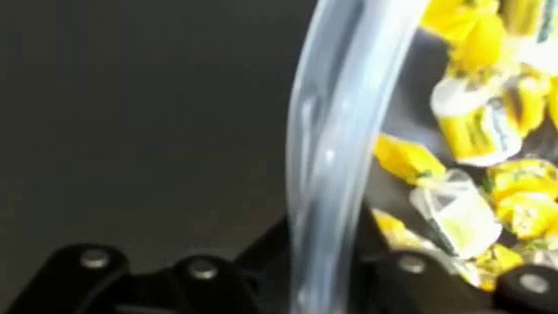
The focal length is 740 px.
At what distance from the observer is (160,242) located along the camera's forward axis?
0.318m

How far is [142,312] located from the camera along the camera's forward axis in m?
0.115

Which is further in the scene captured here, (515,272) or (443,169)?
(443,169)

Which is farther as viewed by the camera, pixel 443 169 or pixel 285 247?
pixel 443 169

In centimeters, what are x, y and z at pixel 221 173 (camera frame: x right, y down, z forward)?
(-2.3, 0.7, 29.2)

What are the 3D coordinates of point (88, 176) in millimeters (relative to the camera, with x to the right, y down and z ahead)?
(-83, 9, 315)

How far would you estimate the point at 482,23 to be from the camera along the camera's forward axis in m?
0.181

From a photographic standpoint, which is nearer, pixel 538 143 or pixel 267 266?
pixel 267 266

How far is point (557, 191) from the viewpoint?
0.637 ft

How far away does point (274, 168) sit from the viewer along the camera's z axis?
0.929 feet

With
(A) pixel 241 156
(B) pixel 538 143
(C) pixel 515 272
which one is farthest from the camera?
(A) pixel 241 156

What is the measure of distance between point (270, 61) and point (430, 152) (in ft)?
0.279

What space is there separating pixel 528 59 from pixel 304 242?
78 millimetres

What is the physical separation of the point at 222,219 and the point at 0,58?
11.5 centimetres

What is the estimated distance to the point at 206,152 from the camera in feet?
0.951

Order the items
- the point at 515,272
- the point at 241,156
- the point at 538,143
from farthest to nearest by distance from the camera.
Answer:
the point at 241,156, the point at 538,143, the point at 515,272

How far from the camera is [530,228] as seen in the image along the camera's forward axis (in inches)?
7.68

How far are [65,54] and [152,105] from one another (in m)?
0.041

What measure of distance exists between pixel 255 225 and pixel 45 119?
10.1 centimetres

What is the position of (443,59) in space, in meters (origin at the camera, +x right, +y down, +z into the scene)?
(0.040, -0.024, 0.190)

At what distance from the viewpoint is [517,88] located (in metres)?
0.187

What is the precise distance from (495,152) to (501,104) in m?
0.012

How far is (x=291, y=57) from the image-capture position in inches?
10.26
